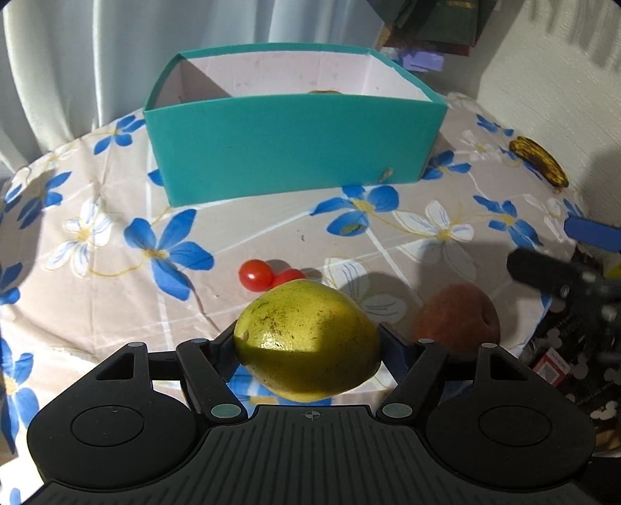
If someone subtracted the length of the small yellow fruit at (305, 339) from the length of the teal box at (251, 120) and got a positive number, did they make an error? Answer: No.
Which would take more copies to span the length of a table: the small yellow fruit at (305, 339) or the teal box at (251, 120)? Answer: The small yellow fruit.
